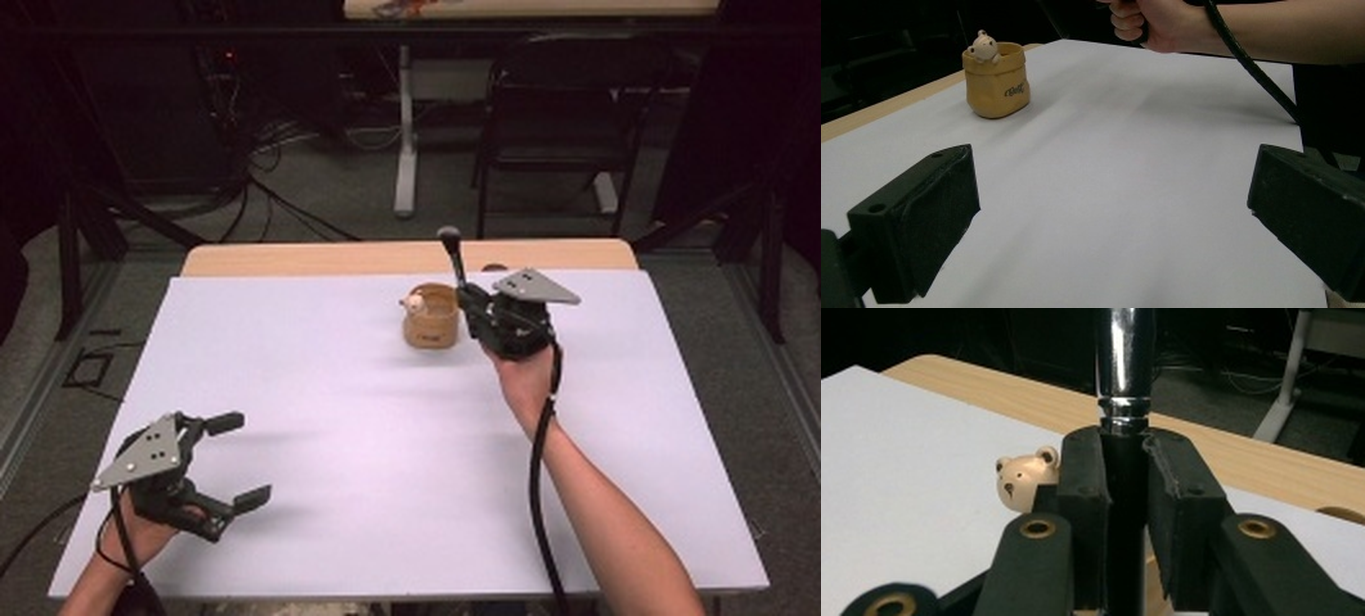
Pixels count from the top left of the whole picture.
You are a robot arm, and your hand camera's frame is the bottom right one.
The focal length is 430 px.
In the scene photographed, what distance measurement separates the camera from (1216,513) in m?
0.071

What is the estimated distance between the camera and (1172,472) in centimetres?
7.7

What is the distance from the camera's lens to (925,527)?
293mm

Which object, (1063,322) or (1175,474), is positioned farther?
(1063,322)

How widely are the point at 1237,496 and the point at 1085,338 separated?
1374mm

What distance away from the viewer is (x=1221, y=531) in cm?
6.9

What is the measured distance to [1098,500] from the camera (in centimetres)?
7.0

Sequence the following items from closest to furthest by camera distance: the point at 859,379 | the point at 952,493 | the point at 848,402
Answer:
the point at 952,493, the point at 848,402, the point at 859,379

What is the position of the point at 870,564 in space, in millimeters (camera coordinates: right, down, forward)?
(-141, 65, 269)

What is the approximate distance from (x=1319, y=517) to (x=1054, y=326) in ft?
4.786

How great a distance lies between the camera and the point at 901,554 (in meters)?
0.274

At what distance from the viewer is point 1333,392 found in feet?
5.593

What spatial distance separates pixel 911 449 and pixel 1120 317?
33.3 centimetres

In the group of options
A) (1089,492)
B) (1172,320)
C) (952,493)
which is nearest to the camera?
(1089,492)

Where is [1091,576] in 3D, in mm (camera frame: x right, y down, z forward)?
(0, 19, 73)

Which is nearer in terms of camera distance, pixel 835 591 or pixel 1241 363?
pixel 835 591

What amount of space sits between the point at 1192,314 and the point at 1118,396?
6.492 feet

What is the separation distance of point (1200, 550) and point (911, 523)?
26.9 cm

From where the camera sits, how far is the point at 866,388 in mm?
468

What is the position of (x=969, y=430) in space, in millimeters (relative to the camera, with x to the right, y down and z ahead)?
(-114, -30, 391)

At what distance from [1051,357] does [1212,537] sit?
5.531 feet

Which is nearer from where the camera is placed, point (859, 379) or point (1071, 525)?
point (1071, 525)

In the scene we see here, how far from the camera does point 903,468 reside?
0.348 m
